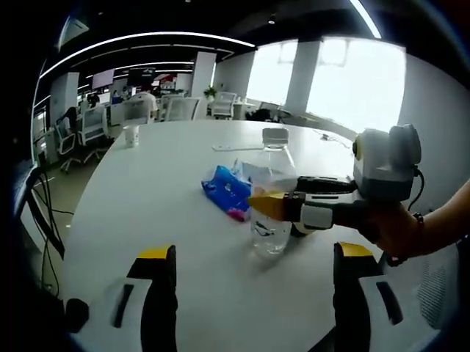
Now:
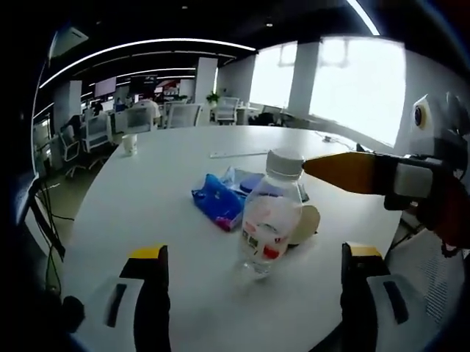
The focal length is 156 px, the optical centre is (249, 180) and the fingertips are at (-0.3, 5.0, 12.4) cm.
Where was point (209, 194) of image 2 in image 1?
[219, 186]
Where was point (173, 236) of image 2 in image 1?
[183, 229]
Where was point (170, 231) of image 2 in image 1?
[180, 224]
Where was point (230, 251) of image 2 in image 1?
[245, 241]
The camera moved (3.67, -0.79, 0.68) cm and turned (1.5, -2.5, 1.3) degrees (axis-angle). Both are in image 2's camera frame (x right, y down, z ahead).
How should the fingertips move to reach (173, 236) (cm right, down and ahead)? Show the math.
In image 1: (183, 229)
Lens distortion: too large to triangulate
Depth by eye ~ 23.5 cm
Right of the camera ~ -13.3 cm
Down from the camera ~ 9.7 cm
From the fingertips = (right, down, depth) - fingertips = (-13.3, 9.7, 23.5) - (-0.3, 5.0, 12.4) = (-13.0, 4.7, 11.1) cm
If I closed now, would that point be between the fingertips? no
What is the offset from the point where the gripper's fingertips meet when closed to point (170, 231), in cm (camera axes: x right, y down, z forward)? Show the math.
In image 1: (180, 224)
Lens distortion: too large to triangulate
Depth by eye ~ 24.4 cm
Right of the camera ~ -14.3 cm
Down from the camera ~ 9.1 cm
From the fingertips = (right, down, depth) - fingertips = (-14.3, 9.1, 24.4) - (-0.3, 5.0, 12.4) = (-14.0, 4.1, 12.0) cm
If I closed now, would that point be between the fingertips? no
